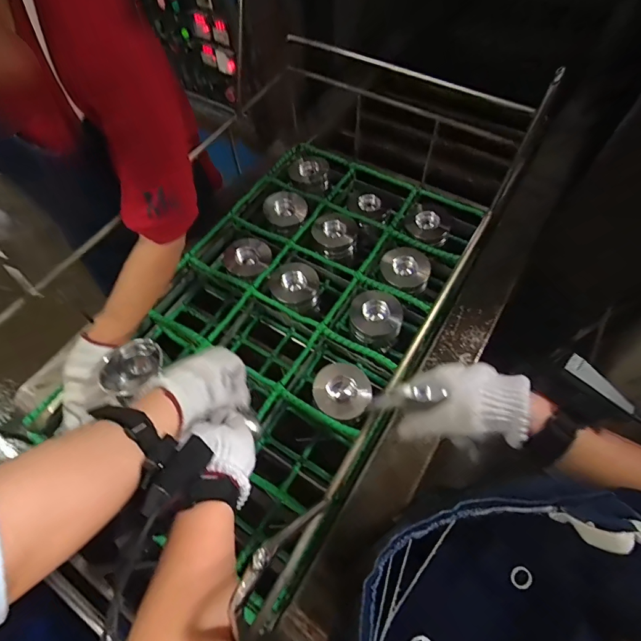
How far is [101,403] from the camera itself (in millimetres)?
591

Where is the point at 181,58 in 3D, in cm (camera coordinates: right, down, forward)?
(-39.6, -74.6, 112.8)

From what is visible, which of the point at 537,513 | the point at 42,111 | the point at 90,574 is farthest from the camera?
the point at 42,111

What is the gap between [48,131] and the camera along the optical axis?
525 mm

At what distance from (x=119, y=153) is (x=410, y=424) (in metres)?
0.522

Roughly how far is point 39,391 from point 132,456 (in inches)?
21.94

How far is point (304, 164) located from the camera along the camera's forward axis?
917 mm

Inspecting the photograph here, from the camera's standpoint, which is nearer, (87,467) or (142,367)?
(87,467)

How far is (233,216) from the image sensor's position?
84.2 cm

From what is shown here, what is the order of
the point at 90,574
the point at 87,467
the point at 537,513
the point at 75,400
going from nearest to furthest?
the point at 537,513, the point at 87,467, the point at 90,574, the point at 75,400

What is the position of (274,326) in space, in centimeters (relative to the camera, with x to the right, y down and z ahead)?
(-9.4, 1.2, 80.6)

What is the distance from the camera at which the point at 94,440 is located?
0.306 metres

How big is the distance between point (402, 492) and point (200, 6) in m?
1.171

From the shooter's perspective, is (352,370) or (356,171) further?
(356,171)

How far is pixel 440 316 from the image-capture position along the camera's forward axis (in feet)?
2.459

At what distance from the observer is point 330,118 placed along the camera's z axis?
1.089 metres

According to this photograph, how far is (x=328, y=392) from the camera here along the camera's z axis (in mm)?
651

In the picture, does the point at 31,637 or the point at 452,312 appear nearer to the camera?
the point at 31,637

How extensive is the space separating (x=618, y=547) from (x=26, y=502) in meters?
0.355

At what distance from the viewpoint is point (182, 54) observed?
1.116 metres

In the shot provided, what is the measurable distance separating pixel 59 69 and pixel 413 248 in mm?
610

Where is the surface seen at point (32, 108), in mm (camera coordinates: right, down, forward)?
(-366, -270, 503)

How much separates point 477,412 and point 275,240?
554 mm
